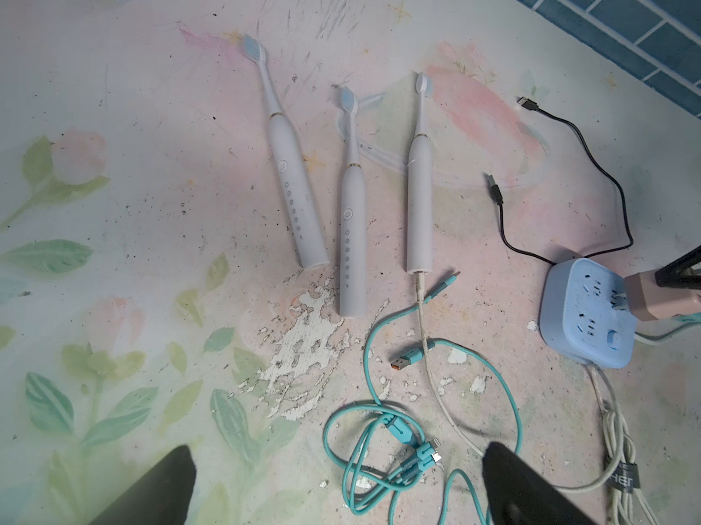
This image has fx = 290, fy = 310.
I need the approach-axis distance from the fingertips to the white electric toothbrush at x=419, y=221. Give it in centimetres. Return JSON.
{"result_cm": 21.4}
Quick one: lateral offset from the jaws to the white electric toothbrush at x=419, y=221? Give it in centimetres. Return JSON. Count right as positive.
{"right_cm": 7.8}
